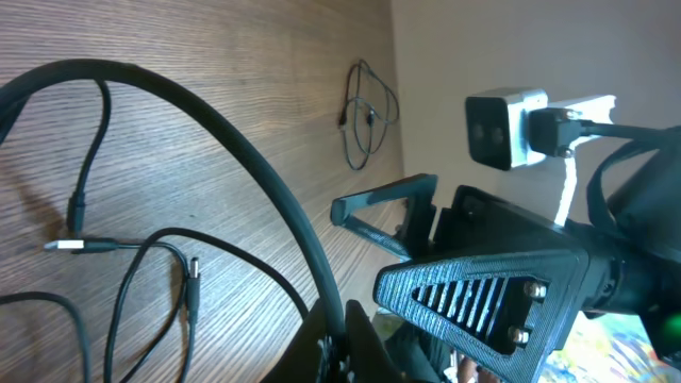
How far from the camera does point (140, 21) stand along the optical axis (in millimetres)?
219

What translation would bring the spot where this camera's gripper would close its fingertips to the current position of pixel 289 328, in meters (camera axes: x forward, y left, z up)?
(0.295, 0.057, -0.119)

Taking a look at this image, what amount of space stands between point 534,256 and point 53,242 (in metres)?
0.228

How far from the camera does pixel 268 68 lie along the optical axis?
0.345 metres

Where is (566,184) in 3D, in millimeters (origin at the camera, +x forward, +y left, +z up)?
(169, -111, 4)

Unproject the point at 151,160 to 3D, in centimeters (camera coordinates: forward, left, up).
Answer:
(22.8, 12.6, 2.2)

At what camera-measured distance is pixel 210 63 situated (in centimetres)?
27.4

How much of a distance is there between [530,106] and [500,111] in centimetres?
1.4

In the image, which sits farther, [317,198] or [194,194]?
[317,198]

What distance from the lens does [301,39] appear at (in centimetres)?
40.5

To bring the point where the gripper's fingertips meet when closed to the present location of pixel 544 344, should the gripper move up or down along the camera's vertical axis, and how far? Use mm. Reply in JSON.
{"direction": "down", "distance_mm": 28}

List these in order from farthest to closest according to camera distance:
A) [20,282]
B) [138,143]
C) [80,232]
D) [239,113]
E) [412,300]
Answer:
[239,113] > [138,143] > [80,232] > [20,282] > [412,300]

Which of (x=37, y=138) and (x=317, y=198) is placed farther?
(x=317, y=198)

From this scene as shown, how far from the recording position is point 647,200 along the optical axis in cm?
18.3

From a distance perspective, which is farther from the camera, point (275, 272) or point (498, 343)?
point (275, 272)

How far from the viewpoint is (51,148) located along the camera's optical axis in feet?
0.575

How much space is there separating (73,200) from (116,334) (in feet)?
0.279

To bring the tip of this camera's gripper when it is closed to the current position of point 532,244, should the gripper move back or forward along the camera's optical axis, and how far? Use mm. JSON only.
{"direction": "forward", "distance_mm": 47}

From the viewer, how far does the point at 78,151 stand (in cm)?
18.7

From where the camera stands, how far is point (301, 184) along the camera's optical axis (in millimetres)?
408

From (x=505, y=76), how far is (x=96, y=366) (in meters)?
0.827

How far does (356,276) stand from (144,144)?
0.425 meters

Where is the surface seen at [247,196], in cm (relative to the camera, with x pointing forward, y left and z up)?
(31.8, 8.6, -0.3)

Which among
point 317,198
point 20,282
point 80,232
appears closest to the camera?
point 20,282

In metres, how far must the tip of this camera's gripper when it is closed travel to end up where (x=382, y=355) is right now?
0.034

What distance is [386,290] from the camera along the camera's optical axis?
0.139m

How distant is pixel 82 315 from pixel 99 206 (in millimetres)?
60
